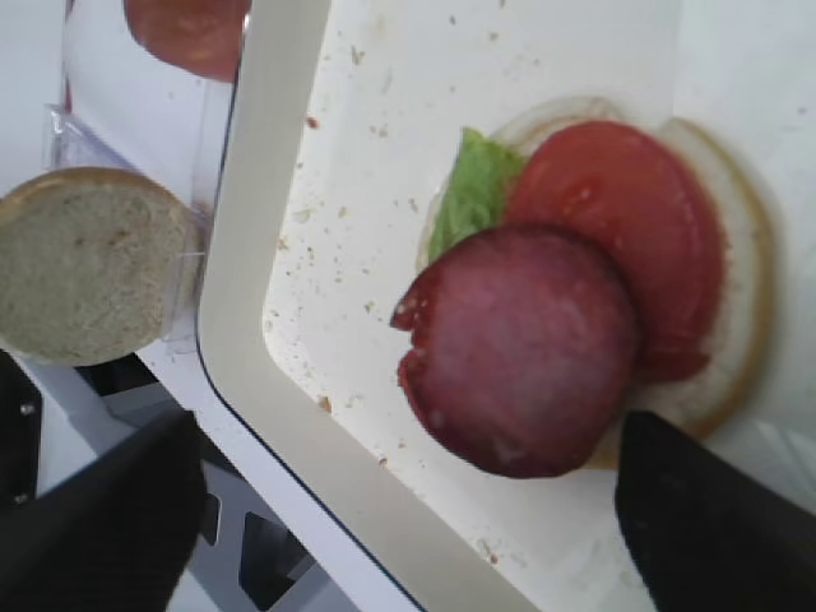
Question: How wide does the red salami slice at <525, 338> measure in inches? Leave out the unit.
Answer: 2.1

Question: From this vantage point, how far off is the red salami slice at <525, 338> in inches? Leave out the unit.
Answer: 5.4

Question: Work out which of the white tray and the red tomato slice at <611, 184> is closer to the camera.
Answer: red tomato slice

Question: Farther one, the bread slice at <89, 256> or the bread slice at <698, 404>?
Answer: bread slice at <89, 256>

